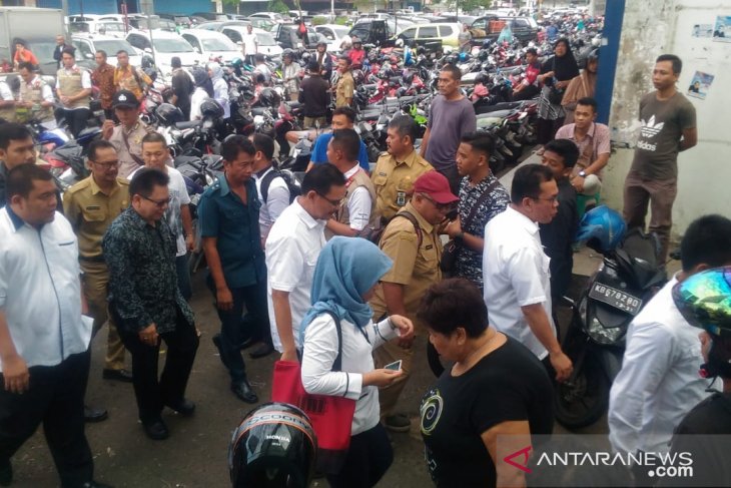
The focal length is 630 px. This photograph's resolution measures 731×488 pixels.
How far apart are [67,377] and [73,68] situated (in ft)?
30.2

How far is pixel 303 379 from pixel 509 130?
27.8 ft

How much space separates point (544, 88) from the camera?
9.25 meters

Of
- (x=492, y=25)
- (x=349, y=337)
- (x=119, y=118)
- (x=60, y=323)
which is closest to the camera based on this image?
(x=349, y=337)

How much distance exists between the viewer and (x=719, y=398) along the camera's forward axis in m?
1.66

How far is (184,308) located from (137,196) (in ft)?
2.40

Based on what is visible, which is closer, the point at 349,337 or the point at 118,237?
the point at 349,337

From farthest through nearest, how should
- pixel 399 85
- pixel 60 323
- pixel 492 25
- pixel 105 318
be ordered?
1. pixel 492 25
2. pixel 399 85
3. pixel 105 318
4. pixel 60 323

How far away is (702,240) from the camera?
2.42 metres

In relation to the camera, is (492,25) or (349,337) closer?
(349,337)

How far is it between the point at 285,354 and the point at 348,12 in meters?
50.2

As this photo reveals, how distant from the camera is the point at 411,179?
15.3ft

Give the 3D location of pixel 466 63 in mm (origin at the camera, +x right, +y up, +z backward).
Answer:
(3315, 5937, -20609)

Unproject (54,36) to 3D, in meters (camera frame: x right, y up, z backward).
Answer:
(-9.59, 6.39, -19.30)

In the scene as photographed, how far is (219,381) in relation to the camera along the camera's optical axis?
178 inches

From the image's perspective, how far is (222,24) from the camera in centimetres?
2677

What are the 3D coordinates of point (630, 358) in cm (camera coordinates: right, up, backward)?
(96, -41, -226)

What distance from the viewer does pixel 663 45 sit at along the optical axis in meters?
6.02

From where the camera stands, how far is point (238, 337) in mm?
4184

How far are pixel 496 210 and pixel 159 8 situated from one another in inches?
1751

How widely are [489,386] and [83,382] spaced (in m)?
2.26

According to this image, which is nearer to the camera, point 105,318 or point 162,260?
point 162,260

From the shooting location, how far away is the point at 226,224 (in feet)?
13.1
